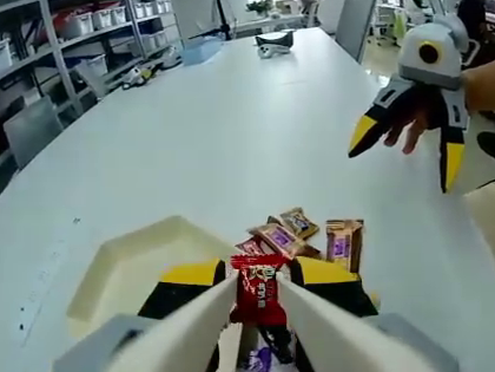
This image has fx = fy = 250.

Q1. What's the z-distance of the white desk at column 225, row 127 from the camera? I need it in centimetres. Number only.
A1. 50.6

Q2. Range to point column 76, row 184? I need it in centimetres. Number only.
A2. 46.3

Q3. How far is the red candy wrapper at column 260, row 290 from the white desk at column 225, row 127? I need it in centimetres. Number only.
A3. 42.4

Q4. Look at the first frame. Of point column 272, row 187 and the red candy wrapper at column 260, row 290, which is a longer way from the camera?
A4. point column 272, row 187

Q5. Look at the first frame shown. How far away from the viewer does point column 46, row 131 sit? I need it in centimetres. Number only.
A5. 128.2

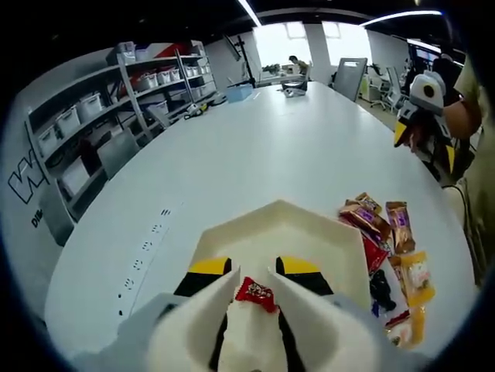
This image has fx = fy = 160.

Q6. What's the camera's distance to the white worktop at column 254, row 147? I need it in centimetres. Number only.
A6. 42.1

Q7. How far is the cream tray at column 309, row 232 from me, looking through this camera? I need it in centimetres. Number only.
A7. 19.0

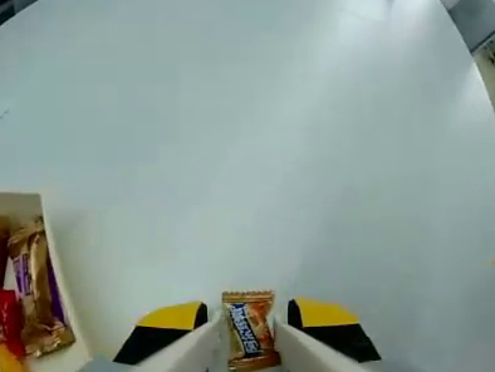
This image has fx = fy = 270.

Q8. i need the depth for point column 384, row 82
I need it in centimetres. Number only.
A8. 25.0

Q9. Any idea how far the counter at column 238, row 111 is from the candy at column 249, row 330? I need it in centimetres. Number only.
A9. 16.0

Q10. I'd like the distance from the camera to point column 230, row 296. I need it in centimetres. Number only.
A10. 13.1

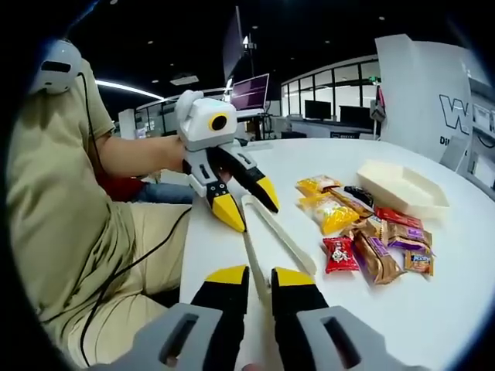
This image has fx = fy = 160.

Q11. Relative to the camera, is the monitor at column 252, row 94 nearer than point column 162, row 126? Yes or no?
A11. Yes

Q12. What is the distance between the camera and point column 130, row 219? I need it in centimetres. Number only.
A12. 24.9

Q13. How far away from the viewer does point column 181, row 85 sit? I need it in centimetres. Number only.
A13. 375.8

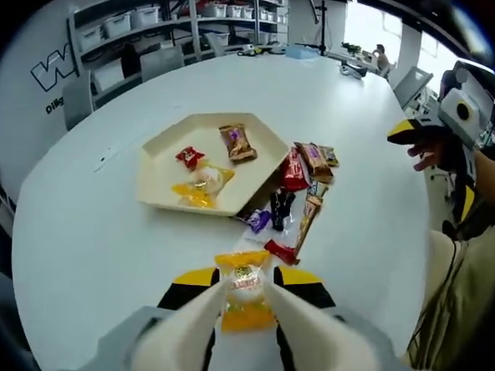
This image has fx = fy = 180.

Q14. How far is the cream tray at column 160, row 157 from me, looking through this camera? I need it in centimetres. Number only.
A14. 25.5

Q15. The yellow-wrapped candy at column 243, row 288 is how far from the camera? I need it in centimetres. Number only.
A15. 12.7

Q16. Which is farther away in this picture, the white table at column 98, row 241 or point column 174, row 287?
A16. white table at column 98, row 241

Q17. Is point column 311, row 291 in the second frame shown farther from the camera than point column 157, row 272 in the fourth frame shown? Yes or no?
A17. No

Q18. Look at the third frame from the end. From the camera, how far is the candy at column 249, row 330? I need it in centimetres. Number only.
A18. 12.0

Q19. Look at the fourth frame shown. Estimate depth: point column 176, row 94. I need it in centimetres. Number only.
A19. 385.6

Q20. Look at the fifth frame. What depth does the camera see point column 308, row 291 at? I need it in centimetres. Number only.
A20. 7.1

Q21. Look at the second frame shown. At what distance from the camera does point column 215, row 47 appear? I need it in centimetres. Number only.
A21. 340.3

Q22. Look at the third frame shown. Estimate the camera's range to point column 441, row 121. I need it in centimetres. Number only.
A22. 22.8

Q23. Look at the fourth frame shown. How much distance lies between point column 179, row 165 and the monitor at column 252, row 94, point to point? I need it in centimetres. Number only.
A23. 82.1

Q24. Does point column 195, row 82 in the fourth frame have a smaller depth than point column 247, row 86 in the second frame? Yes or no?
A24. No

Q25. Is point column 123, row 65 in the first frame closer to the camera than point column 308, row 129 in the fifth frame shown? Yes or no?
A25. No

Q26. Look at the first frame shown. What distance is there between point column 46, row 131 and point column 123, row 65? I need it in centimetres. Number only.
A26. 185.4

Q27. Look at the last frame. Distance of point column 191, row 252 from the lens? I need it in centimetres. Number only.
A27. 16.5

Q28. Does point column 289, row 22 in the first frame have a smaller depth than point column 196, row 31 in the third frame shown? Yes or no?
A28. No

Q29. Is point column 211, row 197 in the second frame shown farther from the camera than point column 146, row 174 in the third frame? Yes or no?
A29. Yes

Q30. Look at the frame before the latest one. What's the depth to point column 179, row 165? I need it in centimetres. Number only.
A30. 24.0

